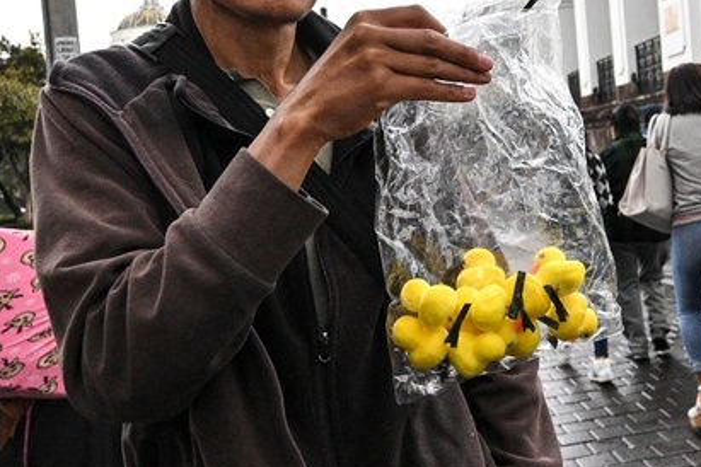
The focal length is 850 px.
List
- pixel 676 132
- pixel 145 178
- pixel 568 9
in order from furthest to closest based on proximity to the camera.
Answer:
pixel 568 9
pixel 676 132
pixel 145 178

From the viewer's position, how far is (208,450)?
115 centimetres

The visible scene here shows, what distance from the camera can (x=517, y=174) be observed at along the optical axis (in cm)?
141

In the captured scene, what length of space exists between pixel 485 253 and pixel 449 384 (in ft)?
0.68

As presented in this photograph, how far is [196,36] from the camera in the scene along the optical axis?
4.53 ft

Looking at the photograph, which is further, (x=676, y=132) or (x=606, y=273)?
(x=676, y=132)

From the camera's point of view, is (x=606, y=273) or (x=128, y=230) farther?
(x=606, y=273)

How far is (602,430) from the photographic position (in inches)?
212

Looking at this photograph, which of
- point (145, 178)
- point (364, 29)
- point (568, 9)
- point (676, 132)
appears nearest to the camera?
point (364, 29)

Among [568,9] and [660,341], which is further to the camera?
[568,9]

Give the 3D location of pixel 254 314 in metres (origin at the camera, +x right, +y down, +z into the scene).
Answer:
(-0.13, 0.11, 1.11)

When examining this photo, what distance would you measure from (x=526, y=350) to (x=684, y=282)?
434cm

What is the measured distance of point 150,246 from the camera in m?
1.13

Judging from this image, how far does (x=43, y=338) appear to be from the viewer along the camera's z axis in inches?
108

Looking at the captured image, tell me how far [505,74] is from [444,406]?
55 cm

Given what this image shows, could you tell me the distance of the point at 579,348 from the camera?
5.76 ft

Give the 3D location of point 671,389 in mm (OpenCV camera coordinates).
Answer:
(2182, 1067, 6067)

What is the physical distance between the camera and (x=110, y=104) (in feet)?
3.96

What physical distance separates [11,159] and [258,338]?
33.8 meters

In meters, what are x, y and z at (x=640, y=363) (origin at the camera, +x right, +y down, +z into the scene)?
(2.20, 1.00, 6.75)

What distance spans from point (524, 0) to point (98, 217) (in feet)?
2.51

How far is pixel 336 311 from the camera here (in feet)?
4.15

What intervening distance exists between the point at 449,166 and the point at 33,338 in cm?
190
